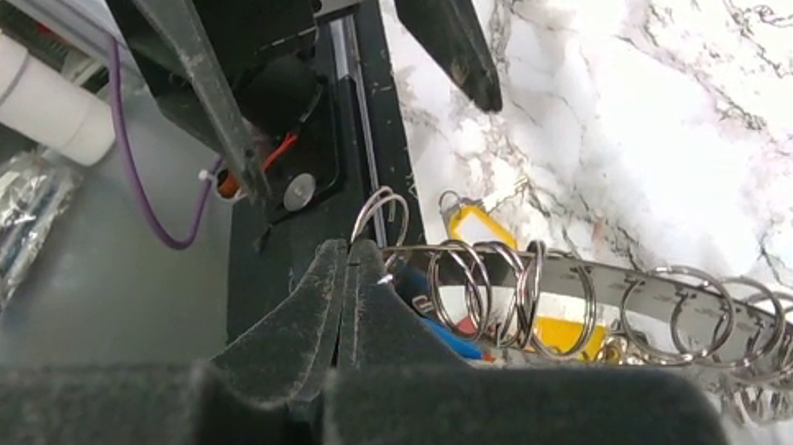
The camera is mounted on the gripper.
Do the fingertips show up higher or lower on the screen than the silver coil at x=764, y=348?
higher

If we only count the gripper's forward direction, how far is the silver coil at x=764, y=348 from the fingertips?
about 0.3 in

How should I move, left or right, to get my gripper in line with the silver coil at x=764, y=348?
right

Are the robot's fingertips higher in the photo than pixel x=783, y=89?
no

